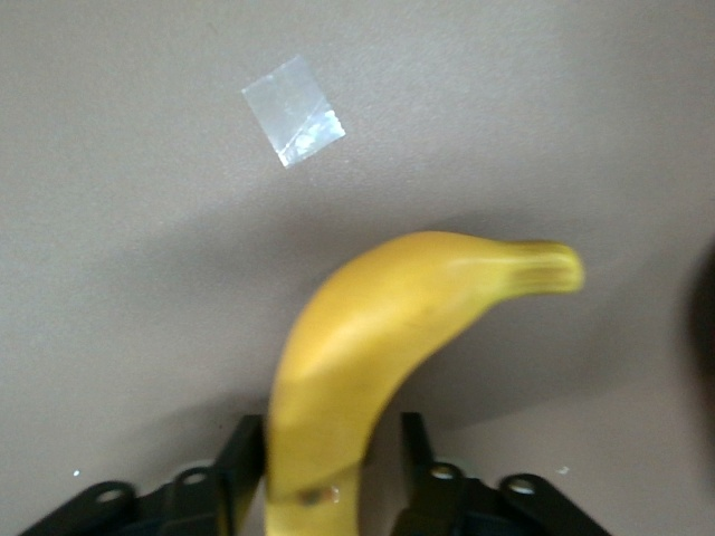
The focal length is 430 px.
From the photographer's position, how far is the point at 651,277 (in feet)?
0.52

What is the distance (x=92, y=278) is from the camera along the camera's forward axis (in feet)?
0.51

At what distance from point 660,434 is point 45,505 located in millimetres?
247

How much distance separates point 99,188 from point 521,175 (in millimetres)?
146

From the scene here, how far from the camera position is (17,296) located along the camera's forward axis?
15.6cm

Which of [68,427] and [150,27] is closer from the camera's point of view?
[150,27]

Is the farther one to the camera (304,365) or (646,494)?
(646,494)

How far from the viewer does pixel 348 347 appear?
12.6 cm

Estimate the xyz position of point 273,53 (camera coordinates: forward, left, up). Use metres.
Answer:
(0.142, 0.029, 0.072)

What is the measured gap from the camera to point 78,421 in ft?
0.54

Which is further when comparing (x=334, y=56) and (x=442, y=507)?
(x=334, y=56)

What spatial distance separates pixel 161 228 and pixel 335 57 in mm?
84

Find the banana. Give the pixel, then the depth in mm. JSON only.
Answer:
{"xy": [368, 336], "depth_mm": 126}

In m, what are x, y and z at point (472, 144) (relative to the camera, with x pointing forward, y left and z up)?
(0.148, -0.038, 0.044)

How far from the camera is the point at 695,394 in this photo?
0.549ft

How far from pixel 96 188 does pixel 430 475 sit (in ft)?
0.47

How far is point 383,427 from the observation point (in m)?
0.17

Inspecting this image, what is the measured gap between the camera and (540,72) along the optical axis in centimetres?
14.4
